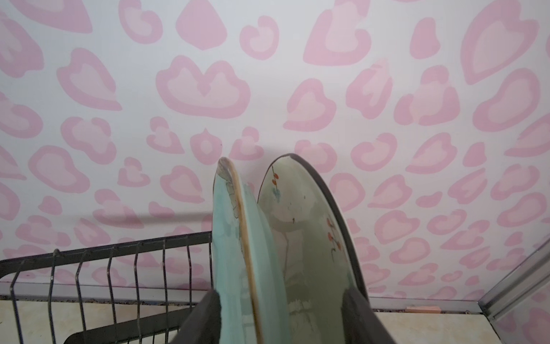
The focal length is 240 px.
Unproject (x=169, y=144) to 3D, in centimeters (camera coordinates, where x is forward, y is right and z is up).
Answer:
(30.9, -13.4, 3.3)

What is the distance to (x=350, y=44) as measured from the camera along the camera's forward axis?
9.64 inches

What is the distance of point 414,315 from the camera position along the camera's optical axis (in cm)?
48.4

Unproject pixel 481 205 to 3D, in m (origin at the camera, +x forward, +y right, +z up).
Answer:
(0.371, 0.323, -0.049)

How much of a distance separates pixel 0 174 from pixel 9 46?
0.177 m

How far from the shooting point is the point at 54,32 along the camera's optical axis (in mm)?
237

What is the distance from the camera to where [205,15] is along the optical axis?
231mm

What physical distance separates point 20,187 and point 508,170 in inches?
26.88

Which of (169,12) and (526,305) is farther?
(526,305)

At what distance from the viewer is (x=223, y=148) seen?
0.313 metres

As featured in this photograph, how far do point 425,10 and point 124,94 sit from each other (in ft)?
1.069

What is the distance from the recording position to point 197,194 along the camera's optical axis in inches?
13.96

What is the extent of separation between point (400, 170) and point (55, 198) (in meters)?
0.492

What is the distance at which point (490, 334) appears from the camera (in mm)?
470

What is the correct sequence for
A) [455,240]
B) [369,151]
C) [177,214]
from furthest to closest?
[455,240], [177,214], [369,151]

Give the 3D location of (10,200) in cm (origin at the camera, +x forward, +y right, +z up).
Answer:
(35.3, -37.8, -3.7)

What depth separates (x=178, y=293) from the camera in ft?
1.558

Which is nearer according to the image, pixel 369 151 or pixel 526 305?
pixel 369 151

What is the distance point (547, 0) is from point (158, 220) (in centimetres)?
52.2

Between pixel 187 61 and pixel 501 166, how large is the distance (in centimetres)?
42.8

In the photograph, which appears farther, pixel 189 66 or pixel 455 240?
pixel 455 240

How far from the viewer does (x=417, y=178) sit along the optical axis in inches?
13.42

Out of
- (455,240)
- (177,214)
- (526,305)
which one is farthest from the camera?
(526,305)
